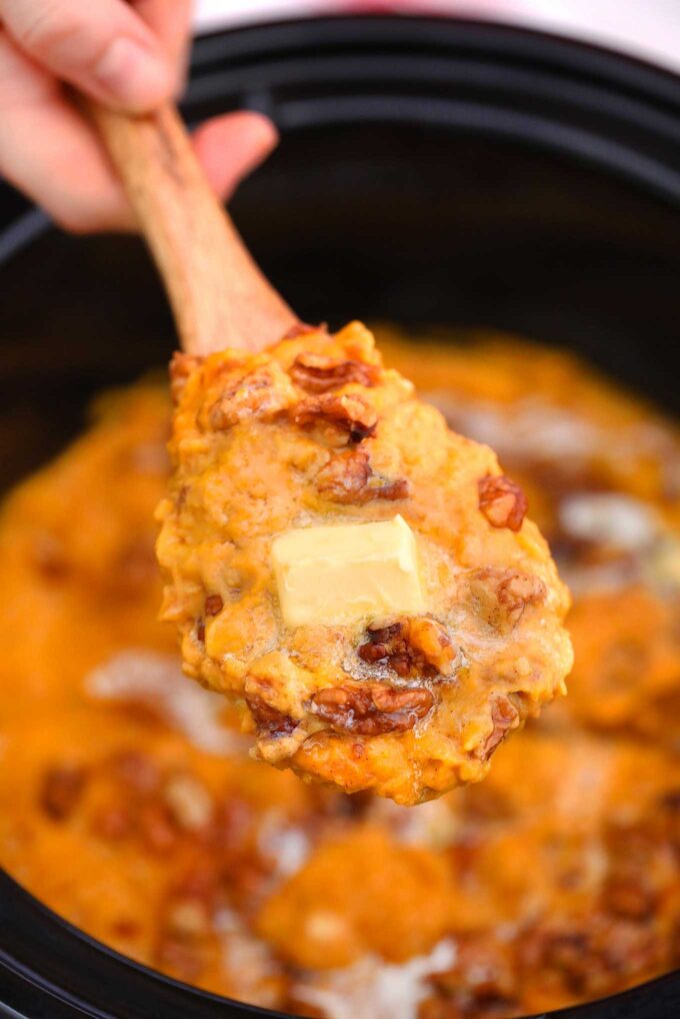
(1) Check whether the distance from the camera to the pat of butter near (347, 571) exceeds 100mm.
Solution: yep
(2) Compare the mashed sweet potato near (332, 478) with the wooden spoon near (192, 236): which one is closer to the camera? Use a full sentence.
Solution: Comparing the mashed sweet potato near (332, 478) with the wooden spoon near (192, 236), the nearer to the camera is the mashed sweet potato.
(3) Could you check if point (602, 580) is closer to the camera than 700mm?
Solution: yep
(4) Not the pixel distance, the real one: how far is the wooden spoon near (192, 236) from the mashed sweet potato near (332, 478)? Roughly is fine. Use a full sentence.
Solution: The distance separating the wooden spoon near (192, 236) and the mashed sweet potato near (332, 478) is roughly 81mm.
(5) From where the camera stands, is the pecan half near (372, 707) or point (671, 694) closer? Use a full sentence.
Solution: In this photo, of the pecan half near (372, 707) and point (671, 694), the one closer to the camera is the pecan half near (372, 707).
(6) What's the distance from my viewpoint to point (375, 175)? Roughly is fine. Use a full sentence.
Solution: Looking through the camera, point (375, 175) is about 431mm away.
